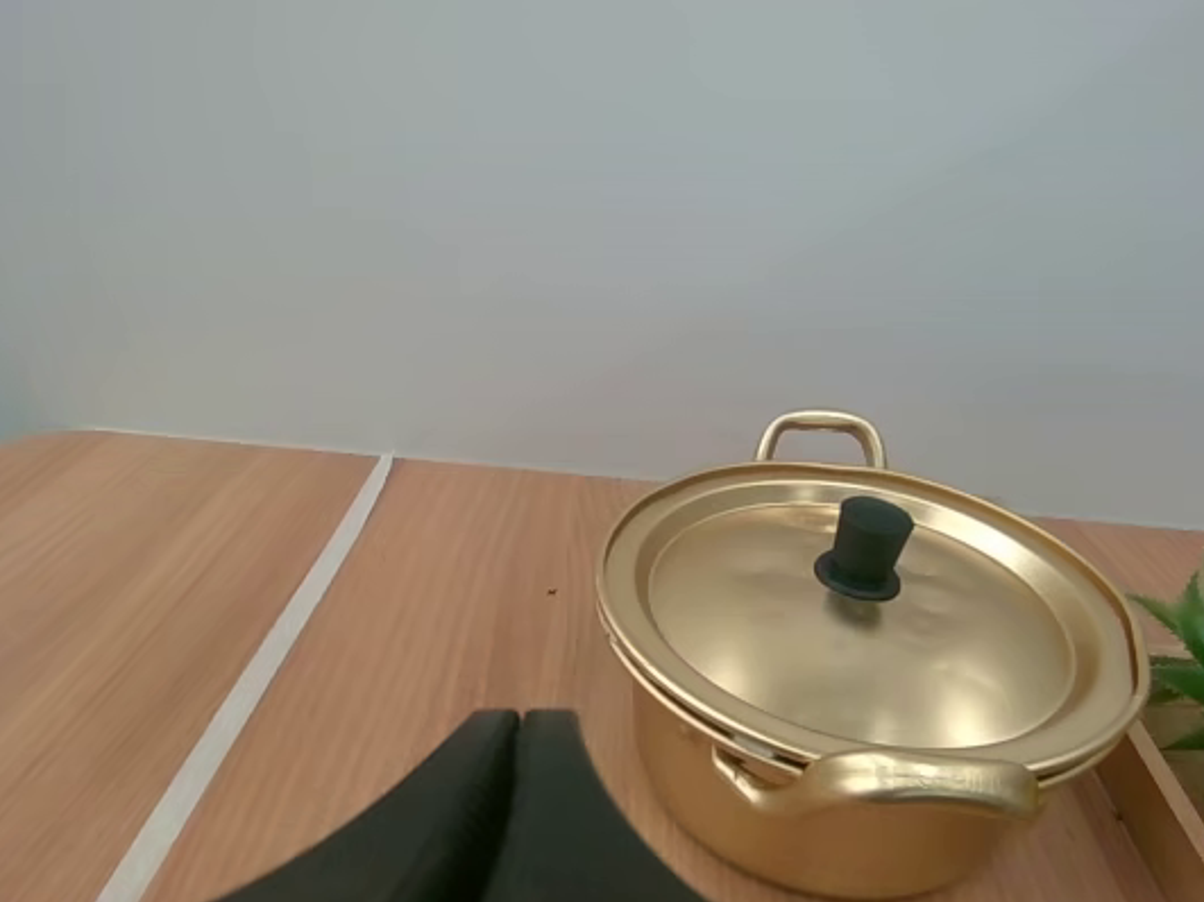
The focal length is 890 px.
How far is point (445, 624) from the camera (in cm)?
37.4
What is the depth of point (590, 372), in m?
0.467
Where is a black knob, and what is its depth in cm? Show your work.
Position in the image: (865, 547)
Edge pixels: (852, 599), (875, 498)
Size in pixels = sqrt((875 - 852)^2 + (599 - 498)^2) = 104 px
True size ≈ 3.3 cm
Depth = focal length * true size / size in pixels = 890 * 3.3 / 104 = 28.2 cm
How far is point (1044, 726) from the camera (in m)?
0.237
